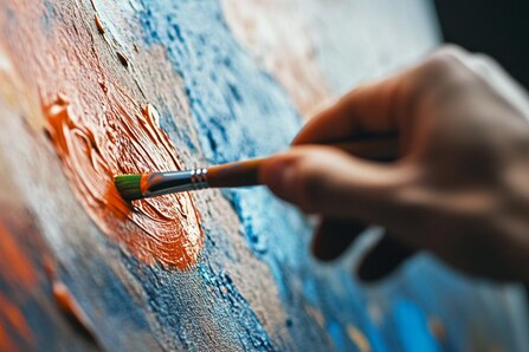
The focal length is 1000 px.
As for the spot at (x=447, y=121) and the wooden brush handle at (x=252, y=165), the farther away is the wooden brush handle at (x=252, y=165).
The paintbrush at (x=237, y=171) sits 41 centimeters from the camera.
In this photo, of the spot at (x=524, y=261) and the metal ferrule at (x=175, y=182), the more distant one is the metal ferrule at (x=175, y=182).
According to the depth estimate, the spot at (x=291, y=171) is 36 centimeters from the camera.
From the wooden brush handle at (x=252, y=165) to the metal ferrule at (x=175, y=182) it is 6 centimeters.
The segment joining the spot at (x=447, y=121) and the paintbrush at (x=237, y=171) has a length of 10 centimeters.
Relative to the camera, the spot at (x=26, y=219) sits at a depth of 39 centimeters.
